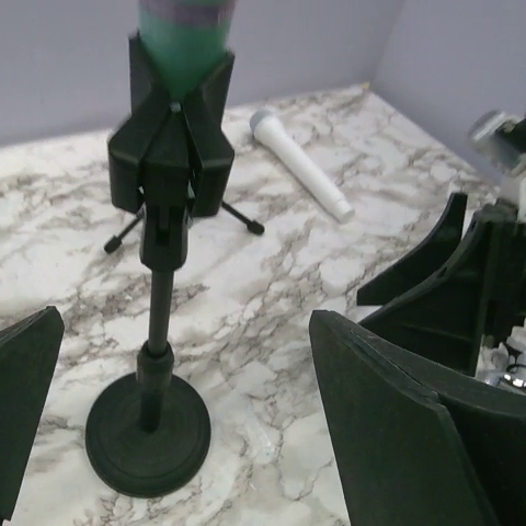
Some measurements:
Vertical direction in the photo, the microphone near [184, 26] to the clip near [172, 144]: down.
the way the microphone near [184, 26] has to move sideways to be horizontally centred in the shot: right.
